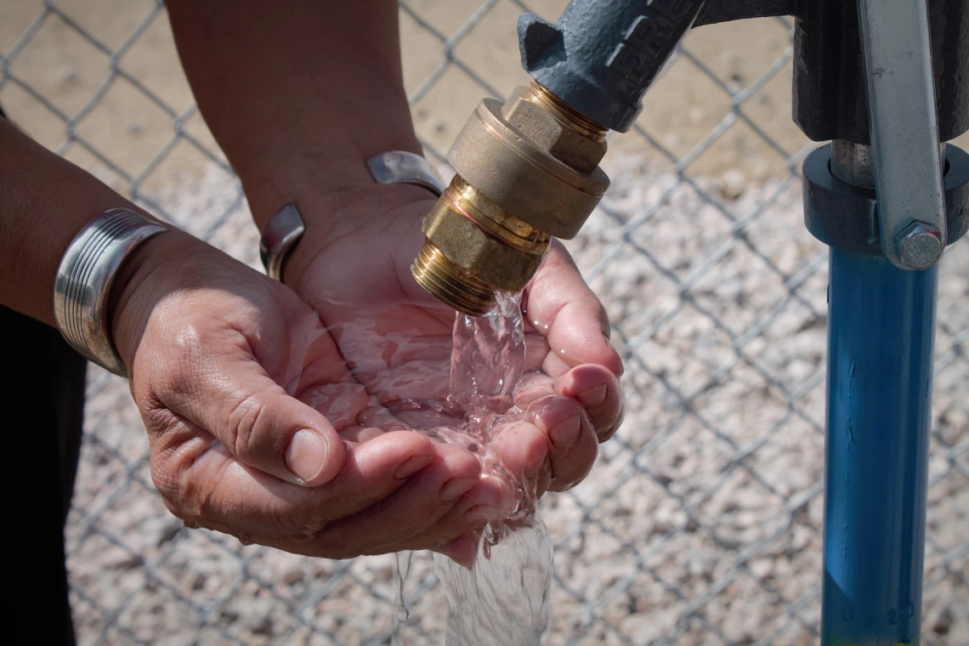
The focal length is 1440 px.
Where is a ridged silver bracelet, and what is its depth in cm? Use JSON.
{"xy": [97, 282], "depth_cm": 51.7}
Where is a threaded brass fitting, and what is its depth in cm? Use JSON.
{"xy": [509, 198], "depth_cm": 42.3}
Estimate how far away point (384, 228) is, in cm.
60.5
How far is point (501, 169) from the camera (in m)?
0.420
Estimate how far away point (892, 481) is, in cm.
47.2
